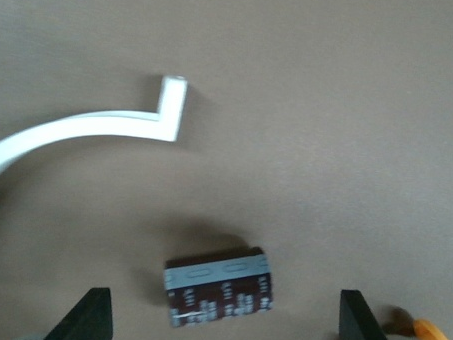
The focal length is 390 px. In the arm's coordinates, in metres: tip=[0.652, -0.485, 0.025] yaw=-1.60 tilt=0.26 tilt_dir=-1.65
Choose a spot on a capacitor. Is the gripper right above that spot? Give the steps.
Capacitor: at (218, 287)
Going straight down, the gripper lands at: (222, 303)
Error right in the picture ≈ -0.001 m
Error up in the picture ≈ 0.008 m
Picture right, in the arm's axes = (cos(yaw), sin(yaw)) = (cos(-1.60), sin(-1.60)) = (-0.029, -1.000)
Picture up, in the arm's axes = (-sin(yaw), cos(yaw)) = (1.000, -0.029)
Move = error right * picture right + error up * picture up = -0.001 * (-0.029, -1.000) + 0.008 * (1.000, -0.029) = (0.008, 0.001) m
Goal = tip + move = (0.652, -0.485) + (0.008, 0.001) = (0.660, -0.484) m
Distance to move = sqrt(0.008^2 + 0.001^2) = 0.008 m
Lined up (within 0.02 m)? 0.008 < 0.02, so yes
